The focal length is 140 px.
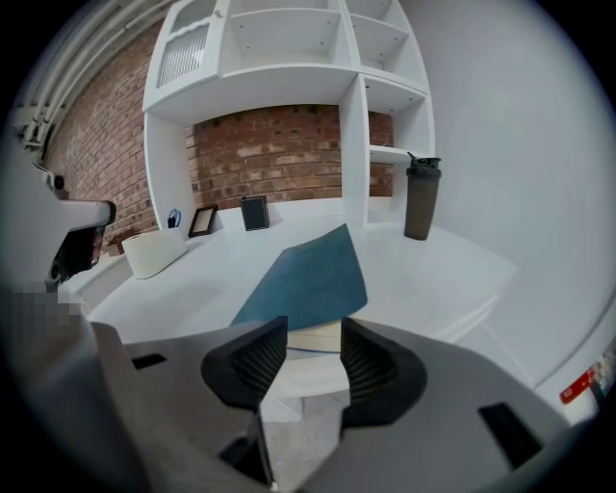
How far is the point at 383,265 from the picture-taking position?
0.257 meters

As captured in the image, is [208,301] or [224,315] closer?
[224,315]

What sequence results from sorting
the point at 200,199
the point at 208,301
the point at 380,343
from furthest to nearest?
the point at 200,199 > the point at 208,301 > the point at 380,343

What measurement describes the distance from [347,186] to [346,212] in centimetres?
10.7

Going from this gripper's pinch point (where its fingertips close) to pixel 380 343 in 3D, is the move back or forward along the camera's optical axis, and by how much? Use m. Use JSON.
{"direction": "back", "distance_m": 0.043}

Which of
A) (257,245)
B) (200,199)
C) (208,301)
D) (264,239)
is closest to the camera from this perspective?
(208,301)

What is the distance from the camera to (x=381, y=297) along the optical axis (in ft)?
0.607

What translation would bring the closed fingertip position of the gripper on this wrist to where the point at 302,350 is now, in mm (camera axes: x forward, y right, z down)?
(19, -2, 50)

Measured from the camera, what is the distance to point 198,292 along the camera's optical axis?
0.201m

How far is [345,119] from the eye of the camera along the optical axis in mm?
436

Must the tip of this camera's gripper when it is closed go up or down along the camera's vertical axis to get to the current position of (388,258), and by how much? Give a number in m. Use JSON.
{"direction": "up", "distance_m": 0.029}

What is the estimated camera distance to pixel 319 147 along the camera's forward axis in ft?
1.951

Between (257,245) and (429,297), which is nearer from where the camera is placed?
(429,297)

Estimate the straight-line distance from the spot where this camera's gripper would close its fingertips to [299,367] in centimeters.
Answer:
5.8

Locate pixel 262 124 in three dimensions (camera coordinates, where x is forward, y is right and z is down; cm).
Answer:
(52.2, -22.1, -55.3)

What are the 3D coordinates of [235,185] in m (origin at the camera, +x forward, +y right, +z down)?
(0.619, -0.364, -0.296)

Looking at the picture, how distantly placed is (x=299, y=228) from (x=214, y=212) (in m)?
0.410

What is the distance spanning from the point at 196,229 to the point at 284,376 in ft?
2.150

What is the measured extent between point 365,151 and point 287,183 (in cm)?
39.2

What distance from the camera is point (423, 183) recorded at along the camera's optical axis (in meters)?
0.290

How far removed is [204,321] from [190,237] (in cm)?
54.1

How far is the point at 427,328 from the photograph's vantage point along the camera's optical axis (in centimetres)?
12.8

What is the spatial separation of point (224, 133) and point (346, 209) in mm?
667

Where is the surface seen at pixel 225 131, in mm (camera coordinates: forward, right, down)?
(508, -397, -536)

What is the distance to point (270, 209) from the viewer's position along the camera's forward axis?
0.615 m

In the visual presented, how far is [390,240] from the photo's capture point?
359 millimetres

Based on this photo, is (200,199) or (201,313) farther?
(200,199)
